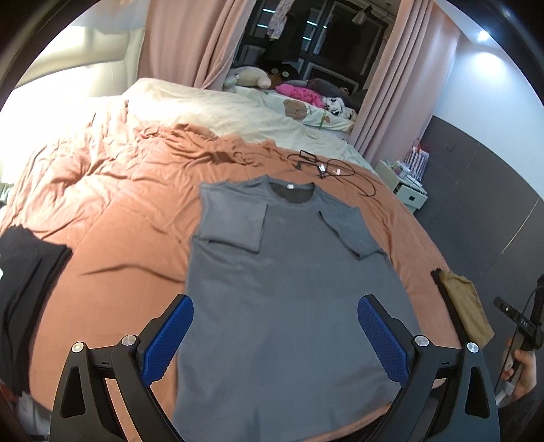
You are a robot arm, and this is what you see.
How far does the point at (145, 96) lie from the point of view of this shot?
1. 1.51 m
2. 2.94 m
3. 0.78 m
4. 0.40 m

3

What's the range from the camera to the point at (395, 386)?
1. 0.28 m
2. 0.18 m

1

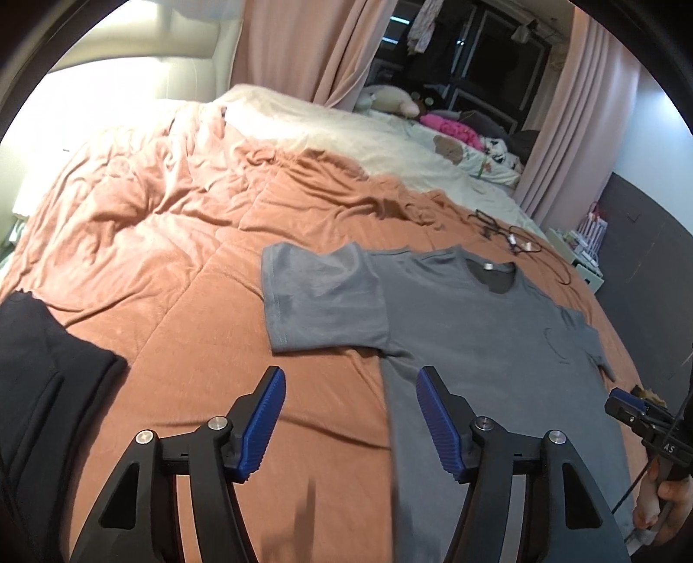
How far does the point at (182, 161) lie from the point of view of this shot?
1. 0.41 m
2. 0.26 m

1

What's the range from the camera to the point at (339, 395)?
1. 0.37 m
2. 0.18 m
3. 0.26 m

3

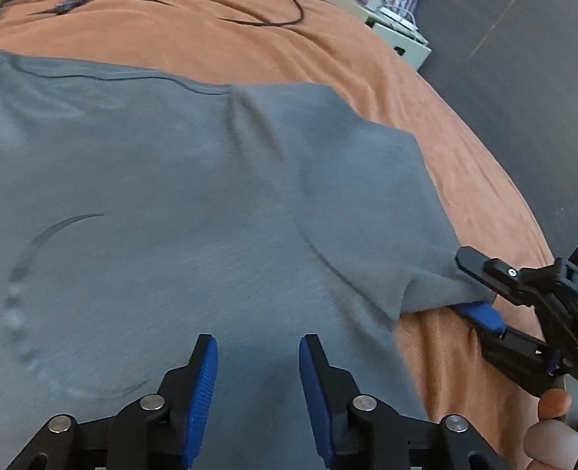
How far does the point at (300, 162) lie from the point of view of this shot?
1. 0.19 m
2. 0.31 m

1

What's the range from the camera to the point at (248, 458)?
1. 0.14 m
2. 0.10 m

2

